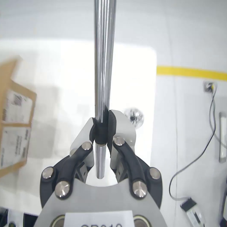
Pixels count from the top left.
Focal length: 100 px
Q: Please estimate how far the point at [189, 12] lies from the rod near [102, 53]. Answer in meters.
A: 1.862 meters
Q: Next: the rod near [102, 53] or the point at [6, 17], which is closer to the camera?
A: the rod near [102, 53]
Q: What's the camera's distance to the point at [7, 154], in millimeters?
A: 216 millimeters
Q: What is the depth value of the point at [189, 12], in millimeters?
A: 1175 millimeters
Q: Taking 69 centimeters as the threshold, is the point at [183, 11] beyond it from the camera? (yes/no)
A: yes
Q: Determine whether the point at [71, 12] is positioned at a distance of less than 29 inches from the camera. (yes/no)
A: no
